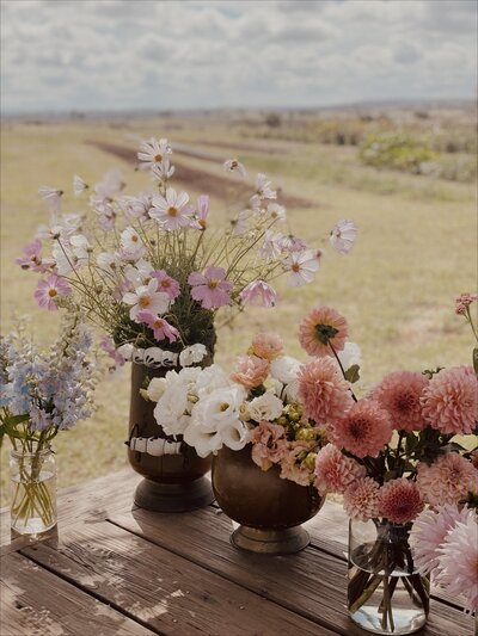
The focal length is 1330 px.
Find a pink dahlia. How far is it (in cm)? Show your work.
Position in the image: (433, 535)
Edges: (416, 566), (448, 504)
Size in the image = √((448 − 416)² + (566 − 504)²) = 70 px
Actual size ≈ 8.3 cm
Depth = focal length × actual size / size in the image = 1330 × 8.3 / 70 = 157.7 cm
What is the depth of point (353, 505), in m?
1.676
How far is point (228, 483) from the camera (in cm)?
190.9
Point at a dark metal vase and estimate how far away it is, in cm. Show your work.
Position in the image: (164, 469)
Edges: (132, 364), (184, 511)
Size in the image = √((184 − 132)² + (511 − 364)²) = 156 px
Actual size ≈ 24.8 cm
Depth = focal length × actual size / size in the image = 1330 × 24.8 / 156 = 211.4 cm
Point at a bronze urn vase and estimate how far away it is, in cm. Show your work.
Position in the image: (263, 504)
Edges: (214, 457), (307, 544)
Size in the image = √((307 − 214)² + (544 − 457)²) = 127 px
Actual size ≈ 18.3 cm
Depth = focal length × actual size / size in the image = 1330 × 18.3 / 127 = 191.6 cm
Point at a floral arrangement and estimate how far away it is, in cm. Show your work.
Position in the image: (165, 260)
Edges: (22, 265), (349, 248)
Size in the image = √((349 − 22)² + (265 − 248)²) = 327 px
Actual size ≈ 51.1 cm
Depth = focal length × actual size / size in the image = 1330 × 51.1 / 327 = 207.8 cm
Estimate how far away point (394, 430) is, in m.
1.669
